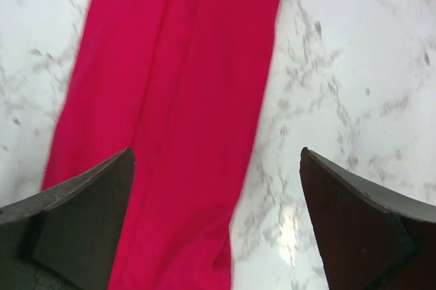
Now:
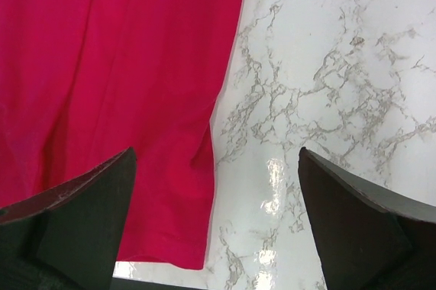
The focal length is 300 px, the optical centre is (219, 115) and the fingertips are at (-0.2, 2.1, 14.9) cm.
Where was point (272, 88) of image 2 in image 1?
[281, 198]
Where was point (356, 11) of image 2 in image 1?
[351, 135]
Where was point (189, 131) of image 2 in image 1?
[212, 236]
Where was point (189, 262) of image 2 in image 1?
out of view
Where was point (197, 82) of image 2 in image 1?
[219, 193]
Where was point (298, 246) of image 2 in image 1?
out of view
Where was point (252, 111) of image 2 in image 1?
[264, 217]
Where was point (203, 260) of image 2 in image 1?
out of view
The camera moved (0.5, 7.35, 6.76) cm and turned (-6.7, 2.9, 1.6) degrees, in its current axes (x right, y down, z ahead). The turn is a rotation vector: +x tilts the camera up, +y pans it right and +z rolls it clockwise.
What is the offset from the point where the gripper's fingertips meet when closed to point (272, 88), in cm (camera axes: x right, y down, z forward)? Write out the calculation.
In image 1: (281, 198)
Lens distortion: small
Without the rotation = (281, 198) rotated by (6.7, -2.9, -1.6) degrees = (266, 159)
Disparity in y = 159 - 88 = 71 px
Pixels from centre = 159 - 115 = 44 px
Depth = (focal length * move down - pixels from centre * move ahead) / disparity = (300 * 7.35 - 44 * 6.76) / 71 = (2205 - 297.44) / 71 = 1907.56 / 71 = 26.9 cm
Right of the camera = (x - centre x) * depth / focal length = (272 - 219) * 26.9 / 300 = 4.8 cm
Down from the camera = (y - centre y) * depth / focal length = (88 - 115) * 26.9 / 300 = -2.4 cm
Offset = (right, down, depth) - fingertips = (4.8, -2.4, 26.9) - (-0.2, 2.1, 14.9) = (5.0, -4.5, 12.0) cm
Would the fingertips close on that exact spot? no
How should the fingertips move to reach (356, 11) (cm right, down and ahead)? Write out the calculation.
In image 1: (351, 135)
Lens distortion: small
Without the rotation = (351, 135) rotated by (6.7, -2.9, -1.6) degrees = (333, 96)
Disparity in y = 96 - 11 = 85 px
Pixels from centre = 96 - 115 = -19 px
Depth = (focal length * move down - pixels from centre * move ahead) / disparity = (300 * 7.35 - (-19) * 6.76) / 85 = (2205 - (-128.44)) / 85 = 2333.44 / 85 = 27.5 cm
Right of the camera: about 12.6 cm
Down from the camera: about -9.7 cm
Offset = (right, down, depth) - fingertips = (12.6, -9.7, 27.5) - (-0.2, 2.1, 14.9) = (12.8, -11.8, 12.6) cm
Would the fingertips close on that exact spot? no
